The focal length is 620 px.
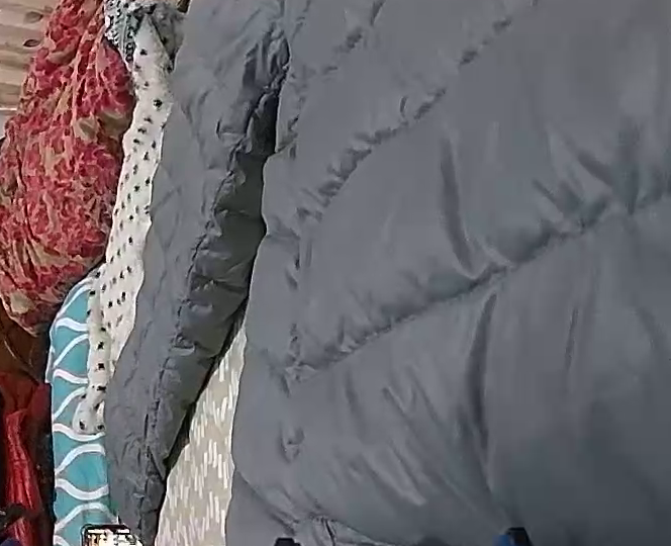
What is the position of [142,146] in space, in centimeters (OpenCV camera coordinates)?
(-16.7, -11.5, 51.6)

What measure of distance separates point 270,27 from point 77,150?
28.91 inches

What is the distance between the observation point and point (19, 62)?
1.363 meters

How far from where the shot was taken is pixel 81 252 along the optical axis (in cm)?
99.4

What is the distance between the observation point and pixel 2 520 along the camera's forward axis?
44.0 centimetres

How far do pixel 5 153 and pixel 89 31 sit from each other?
0.442 metres

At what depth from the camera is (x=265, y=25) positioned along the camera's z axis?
268mm

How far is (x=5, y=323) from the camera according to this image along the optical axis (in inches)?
46.39

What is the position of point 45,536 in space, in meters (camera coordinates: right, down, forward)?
(-0.467, 0.386, 0.831)

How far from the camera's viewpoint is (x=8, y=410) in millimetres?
926

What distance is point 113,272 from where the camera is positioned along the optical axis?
0.585 m

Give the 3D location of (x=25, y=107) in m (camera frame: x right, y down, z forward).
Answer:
(-0.621, -0.357, 1.112)

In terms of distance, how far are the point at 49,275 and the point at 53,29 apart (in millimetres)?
464

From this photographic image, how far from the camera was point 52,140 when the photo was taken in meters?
0.969

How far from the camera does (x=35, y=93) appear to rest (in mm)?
1082
